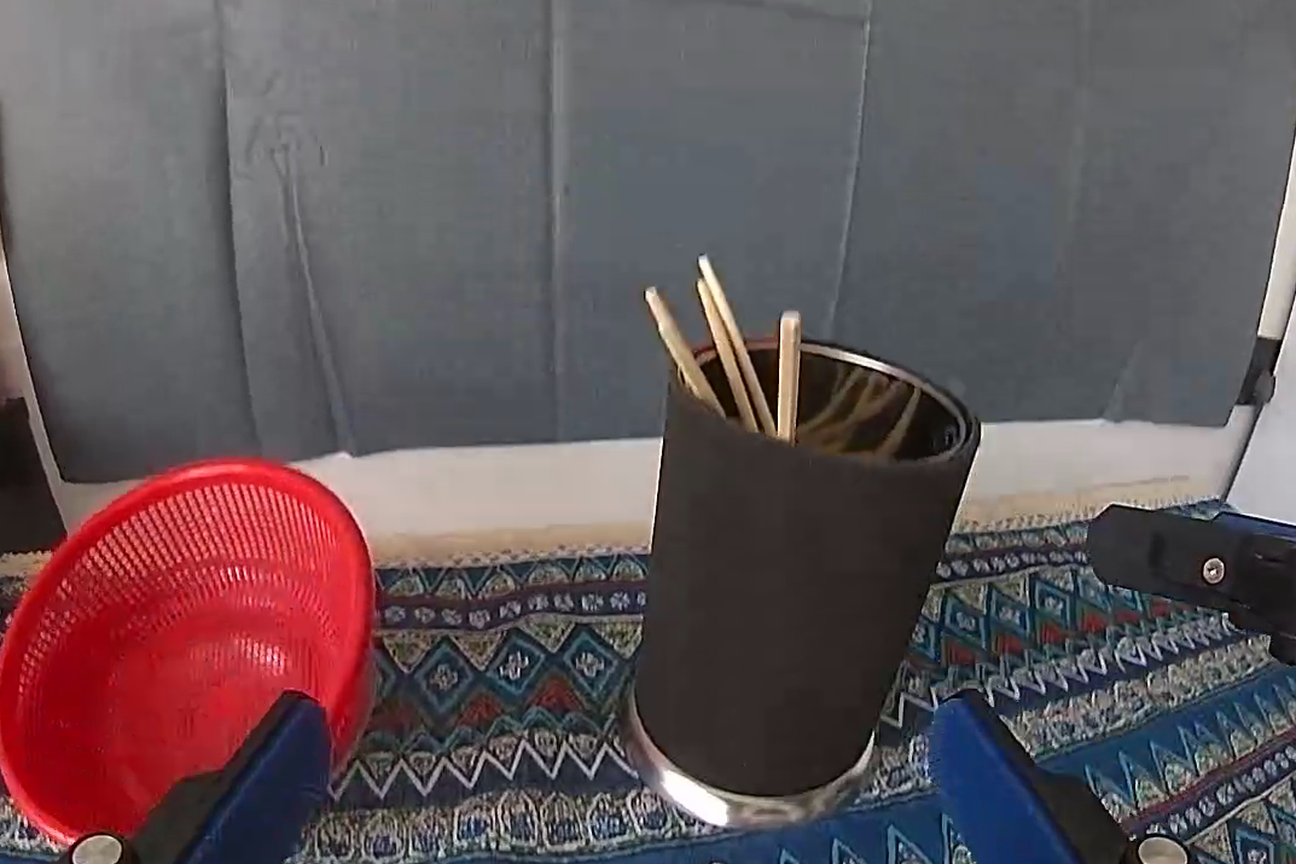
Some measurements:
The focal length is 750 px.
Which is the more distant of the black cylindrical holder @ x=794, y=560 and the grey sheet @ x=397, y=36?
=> grey sheet
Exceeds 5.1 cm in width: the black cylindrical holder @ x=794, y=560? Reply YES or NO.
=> YES.
